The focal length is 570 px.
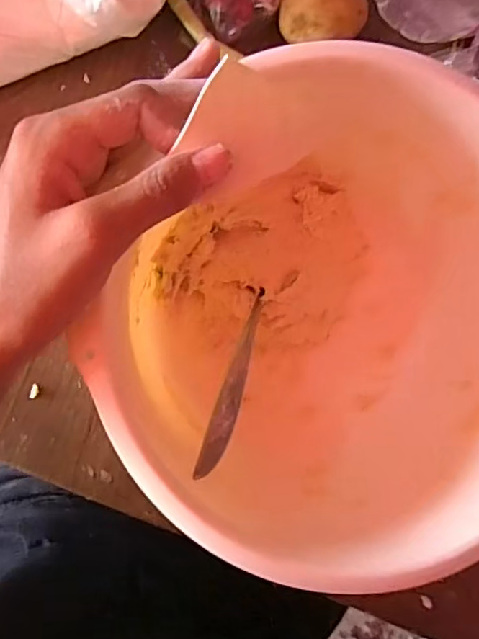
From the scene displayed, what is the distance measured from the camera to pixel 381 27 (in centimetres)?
39.1

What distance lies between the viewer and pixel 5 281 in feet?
0.63

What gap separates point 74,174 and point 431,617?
1.127 ft

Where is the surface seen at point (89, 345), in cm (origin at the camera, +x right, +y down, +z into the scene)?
(-6.5, 1.1, 23.8)

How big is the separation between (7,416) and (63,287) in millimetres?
161

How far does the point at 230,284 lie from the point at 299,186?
0.234 feet

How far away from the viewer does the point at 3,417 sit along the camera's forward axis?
31.7cm

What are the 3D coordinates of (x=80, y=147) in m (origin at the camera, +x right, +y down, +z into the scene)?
(-0.058, -0.063, 0.199)

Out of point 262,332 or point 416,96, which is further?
point 262,332

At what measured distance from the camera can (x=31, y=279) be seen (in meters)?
0.19

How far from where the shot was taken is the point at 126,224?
195 mm

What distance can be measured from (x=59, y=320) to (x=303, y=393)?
195mm

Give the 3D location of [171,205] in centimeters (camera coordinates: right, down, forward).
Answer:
(-2.6, -4.2, 20.5)

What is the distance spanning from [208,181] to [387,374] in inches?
8.28

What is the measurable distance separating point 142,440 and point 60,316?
0.234 feet

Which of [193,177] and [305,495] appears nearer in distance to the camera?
[193,177]

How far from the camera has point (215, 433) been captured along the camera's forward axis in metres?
0.28

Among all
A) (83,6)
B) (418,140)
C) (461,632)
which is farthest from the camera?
(461,632)

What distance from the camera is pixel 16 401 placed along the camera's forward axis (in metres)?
0.32

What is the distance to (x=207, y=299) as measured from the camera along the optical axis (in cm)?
34.0

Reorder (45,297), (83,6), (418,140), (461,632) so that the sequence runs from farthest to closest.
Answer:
1. (461,632)
2. (418,140)
3. (83,6)
4. (45,297)

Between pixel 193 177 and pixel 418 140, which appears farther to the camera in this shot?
pixel 418 140

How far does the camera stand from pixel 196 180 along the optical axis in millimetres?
208
